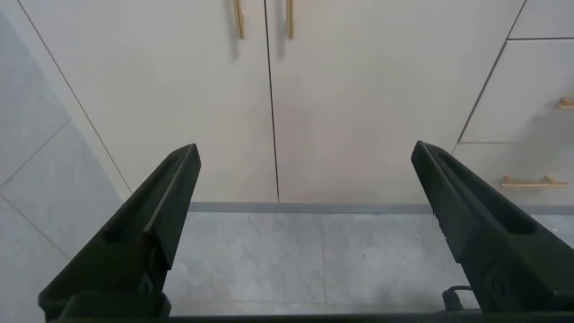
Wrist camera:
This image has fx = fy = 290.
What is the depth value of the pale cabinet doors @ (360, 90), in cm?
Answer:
57.5 cm
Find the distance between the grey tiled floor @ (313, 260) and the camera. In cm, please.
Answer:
82.4 cm
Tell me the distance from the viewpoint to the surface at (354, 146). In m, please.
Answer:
0.674 m
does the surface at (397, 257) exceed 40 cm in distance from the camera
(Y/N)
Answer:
Y
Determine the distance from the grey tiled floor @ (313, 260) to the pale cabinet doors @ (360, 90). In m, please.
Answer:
0.490 m
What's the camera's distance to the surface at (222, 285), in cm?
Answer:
77.8 cm
